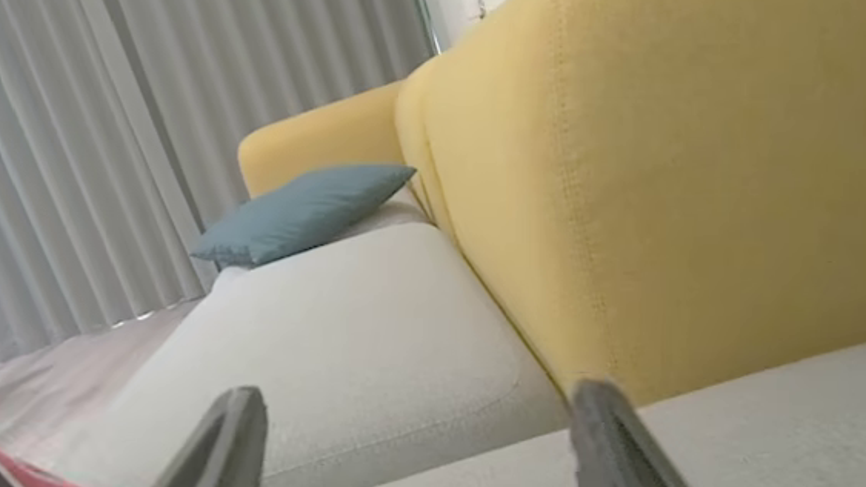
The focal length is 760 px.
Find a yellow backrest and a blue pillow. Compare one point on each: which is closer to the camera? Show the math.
Yellow backrest: at (671, 131), depth ~ 53.8 cm
Blue pillow: at (294, 215), depth ~ 176.6 cm
Depths: 53.8 < 176.6
Answer: yellow backrest
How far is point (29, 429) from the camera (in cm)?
241.5
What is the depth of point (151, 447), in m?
0.751
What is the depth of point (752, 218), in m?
0.554
